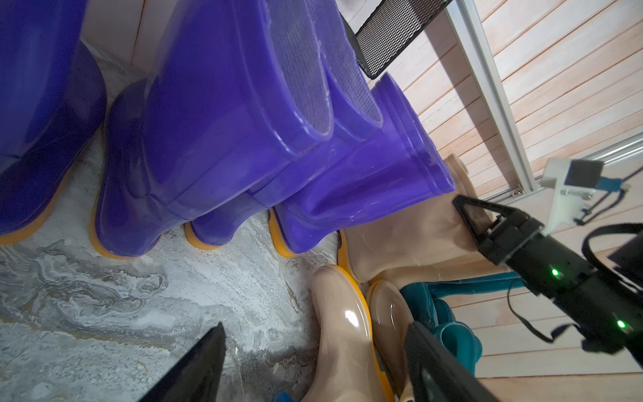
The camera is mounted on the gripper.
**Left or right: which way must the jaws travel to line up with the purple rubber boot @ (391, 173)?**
I'd say right.

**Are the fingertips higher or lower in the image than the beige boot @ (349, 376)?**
The fingertips are higher in the image.

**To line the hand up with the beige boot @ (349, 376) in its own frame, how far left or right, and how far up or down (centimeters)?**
Go 4.2 cm right and 21.4 cm down.

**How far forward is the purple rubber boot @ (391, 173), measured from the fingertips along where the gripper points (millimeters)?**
Looks like 192 mm.

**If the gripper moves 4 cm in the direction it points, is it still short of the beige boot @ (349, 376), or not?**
yes

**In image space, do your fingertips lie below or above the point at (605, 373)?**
The fingertips appear above the point at (605, 373) in the photo.

